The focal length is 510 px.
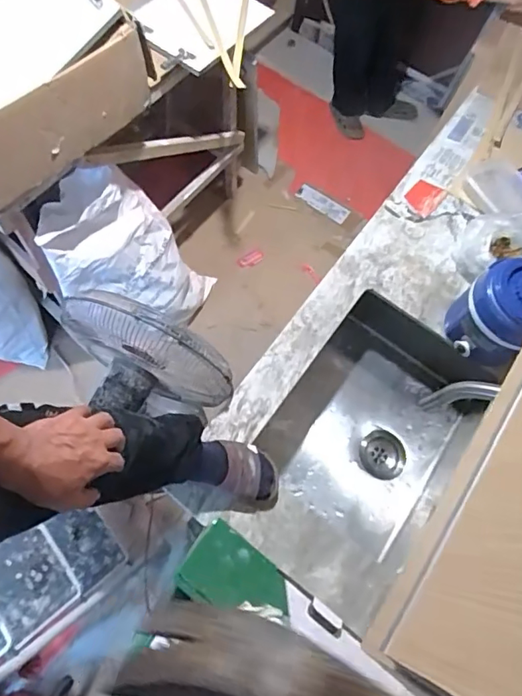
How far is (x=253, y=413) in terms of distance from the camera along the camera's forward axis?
1122 mm

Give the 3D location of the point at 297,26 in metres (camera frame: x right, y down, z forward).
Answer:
(0.187, -1.632, 2.442)

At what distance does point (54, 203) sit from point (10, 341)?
0.606 m

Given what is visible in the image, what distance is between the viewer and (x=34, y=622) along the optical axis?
135.4 centimetres

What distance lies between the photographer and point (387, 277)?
4.183ft

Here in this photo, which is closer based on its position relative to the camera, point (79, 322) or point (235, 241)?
point (79, 322)

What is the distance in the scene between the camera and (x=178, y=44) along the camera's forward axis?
1379mm

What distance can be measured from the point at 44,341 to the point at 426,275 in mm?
1456

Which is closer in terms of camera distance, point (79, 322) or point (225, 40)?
point (225, 40)

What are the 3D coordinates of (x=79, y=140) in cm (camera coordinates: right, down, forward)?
(-46.3, -52.7, 123.0)

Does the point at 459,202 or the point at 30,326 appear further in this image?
the point at 30,326

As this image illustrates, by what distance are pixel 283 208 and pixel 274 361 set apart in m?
1.347

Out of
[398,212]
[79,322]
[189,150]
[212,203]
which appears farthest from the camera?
[212,203]

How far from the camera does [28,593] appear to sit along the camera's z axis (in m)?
1.384

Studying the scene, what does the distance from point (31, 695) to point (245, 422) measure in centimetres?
116.7

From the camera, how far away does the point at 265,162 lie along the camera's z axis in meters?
2.355

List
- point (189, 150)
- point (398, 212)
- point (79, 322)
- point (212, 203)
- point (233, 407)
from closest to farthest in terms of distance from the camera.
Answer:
point (233, 407)
point (398, 212)
point (189, 150)
point (79, 322)
point (212, 203)

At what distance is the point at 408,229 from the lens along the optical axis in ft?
4.325

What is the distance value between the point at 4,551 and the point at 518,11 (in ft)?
7.075

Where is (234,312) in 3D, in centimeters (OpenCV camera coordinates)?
(-12.2, -16.8, 230.0)

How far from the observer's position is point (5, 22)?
120.6cm

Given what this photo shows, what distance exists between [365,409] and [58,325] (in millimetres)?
1178

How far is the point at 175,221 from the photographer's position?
7.361 feet
